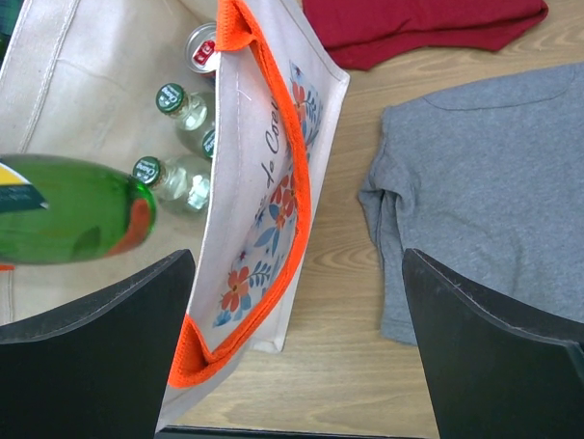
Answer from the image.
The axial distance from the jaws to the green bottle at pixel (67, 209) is 2 inches.
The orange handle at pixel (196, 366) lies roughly 4 inches from the fingertips.
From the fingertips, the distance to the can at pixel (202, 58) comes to 11 inches.
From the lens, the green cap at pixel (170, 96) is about 13 inches away.
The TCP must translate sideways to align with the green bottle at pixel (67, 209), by 5 inches left.
